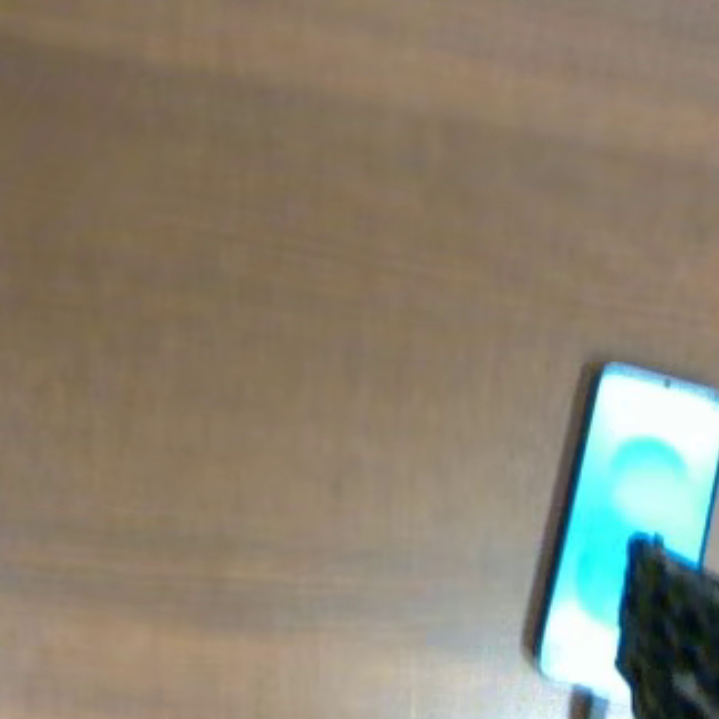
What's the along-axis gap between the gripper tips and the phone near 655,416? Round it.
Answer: Roughly 25 cm.
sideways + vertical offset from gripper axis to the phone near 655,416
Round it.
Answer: Move the gripper 19 cm to the right and 13 cm down.
